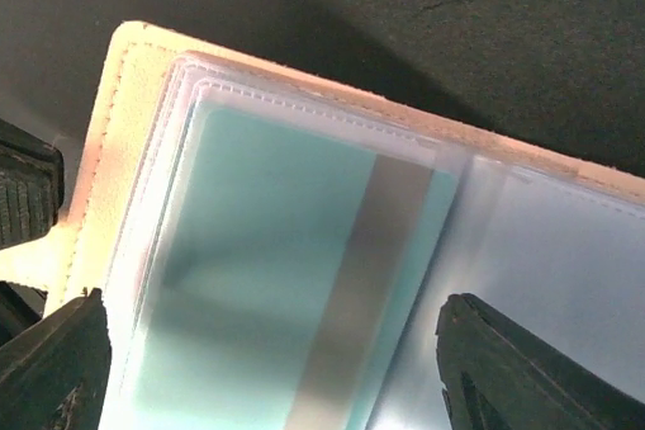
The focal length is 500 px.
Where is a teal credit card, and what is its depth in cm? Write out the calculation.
Position in the image: (297, 239)
Edges: (158, 272), (395, 342)
Span in the image = √((395 − 158)² + (342 − 272)²) = 247 px
Physical span ≈ 5.0 cm
Depth = focal length × physical span ÷ span in the image = 500 × 5.0 ÷ 247 = 10.1 cm
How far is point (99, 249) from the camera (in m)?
0.104
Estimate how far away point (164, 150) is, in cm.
9.9
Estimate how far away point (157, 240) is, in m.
0.100
